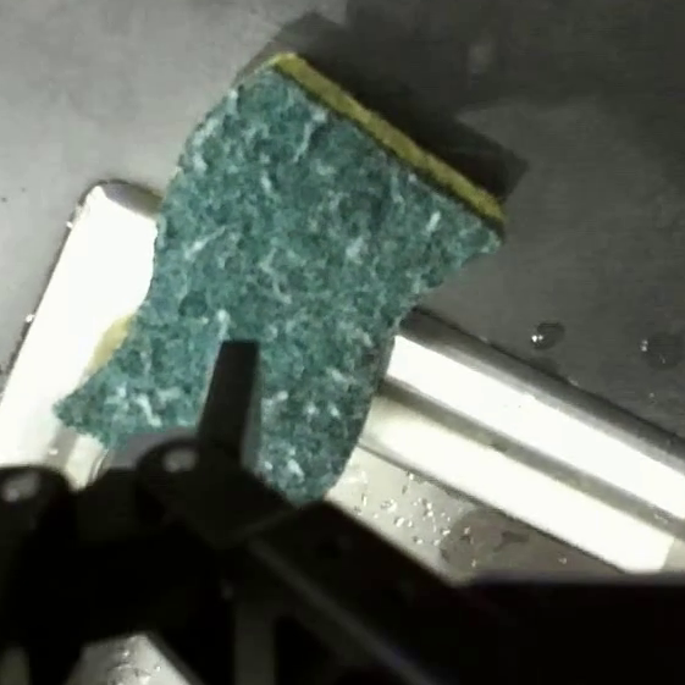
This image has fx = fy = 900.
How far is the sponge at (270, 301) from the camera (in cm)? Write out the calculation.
True span ≈ 6.5 cm
Opposite edges: (159, 224), (381, 378)
Apparent span = √((381 - 159)² + (378 - 224)²) = 270 px
Distance = focal length × true span / apparent span = 900 × 6.5 / 270 = 21.7 cm
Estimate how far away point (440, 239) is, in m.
0.20
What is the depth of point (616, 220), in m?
0.23
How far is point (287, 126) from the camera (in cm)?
20.1
